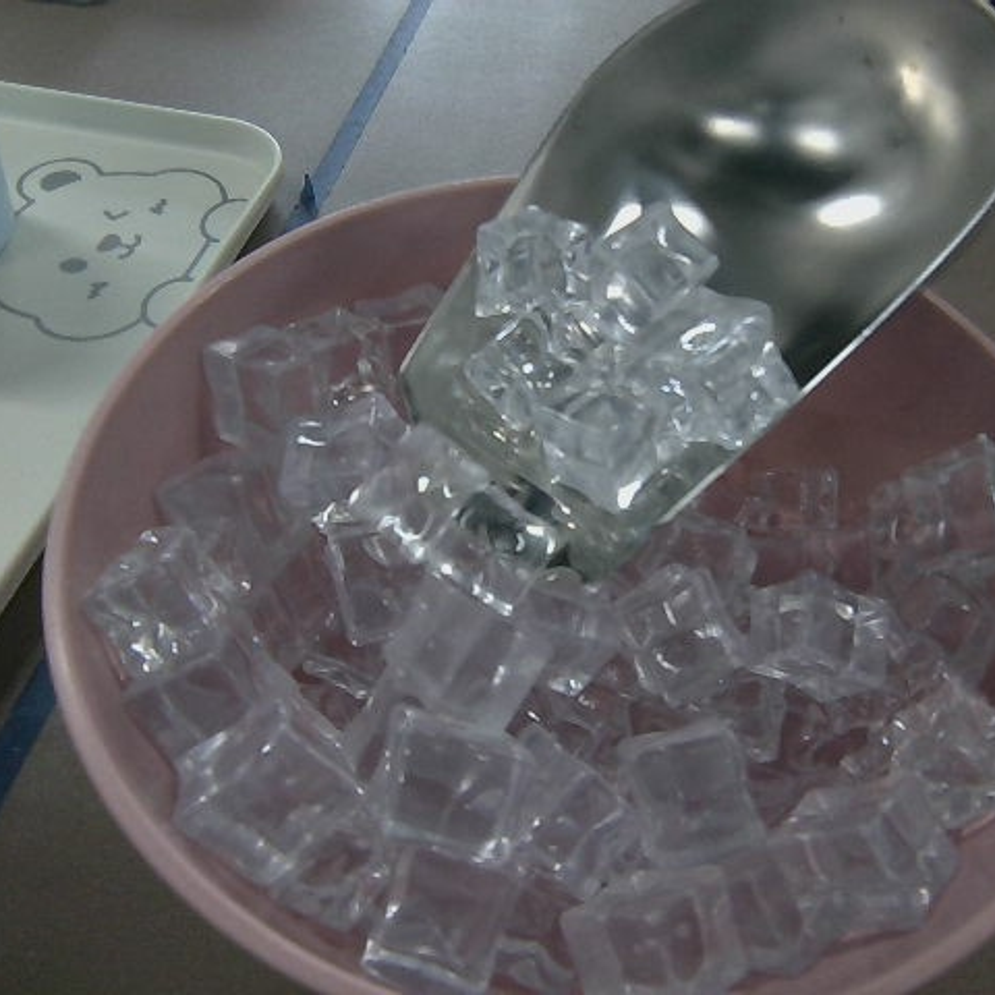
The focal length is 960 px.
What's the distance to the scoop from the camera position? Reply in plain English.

The photo places the scoop at a depth of 20.0 centimetres.

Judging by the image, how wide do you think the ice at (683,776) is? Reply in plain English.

The ice at (683,776) measures 2.2 centimetres across.

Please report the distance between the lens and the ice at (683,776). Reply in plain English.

Relative to the camera, the ice at (683,776) sits at a depth of 18.6 centimetres.

